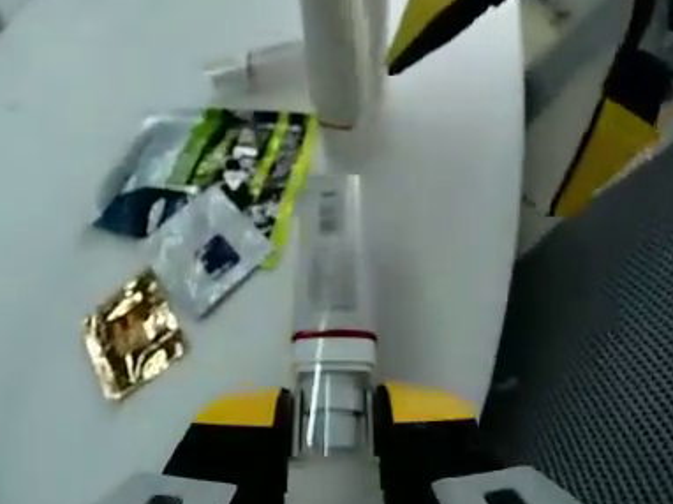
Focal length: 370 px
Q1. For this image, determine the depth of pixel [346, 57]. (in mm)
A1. 162mm

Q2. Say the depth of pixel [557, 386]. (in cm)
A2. 15cm

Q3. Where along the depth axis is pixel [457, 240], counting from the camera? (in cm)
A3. 21cm

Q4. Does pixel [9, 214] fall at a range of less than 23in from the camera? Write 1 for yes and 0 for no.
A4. 1

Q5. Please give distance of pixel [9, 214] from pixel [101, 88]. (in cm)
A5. 16cm

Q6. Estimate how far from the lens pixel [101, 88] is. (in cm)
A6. 31cm

